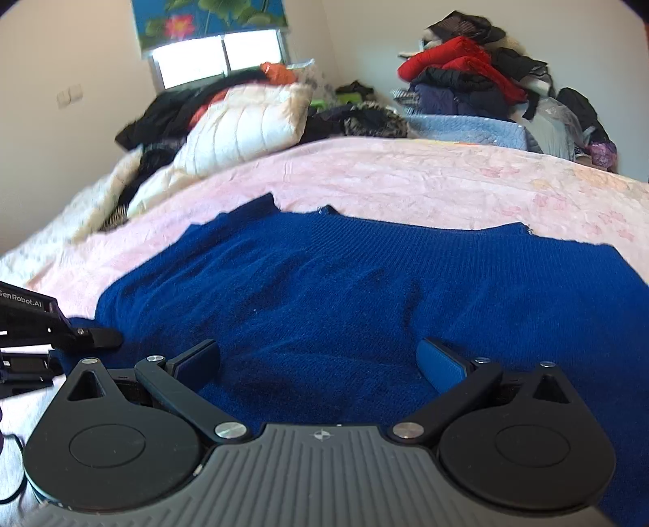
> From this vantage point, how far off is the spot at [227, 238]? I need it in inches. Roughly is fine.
Somewhere near 11in.
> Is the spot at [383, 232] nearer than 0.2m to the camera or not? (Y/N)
N
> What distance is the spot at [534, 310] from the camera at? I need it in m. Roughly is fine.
The spot at [534, 310] sits about 0.14m away.
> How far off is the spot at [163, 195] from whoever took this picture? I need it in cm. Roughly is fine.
The spot at [163, 195] sits about 57cm away.
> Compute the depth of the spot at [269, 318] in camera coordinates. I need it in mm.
Close to 173mm.
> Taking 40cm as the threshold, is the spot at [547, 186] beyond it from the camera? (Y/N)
N
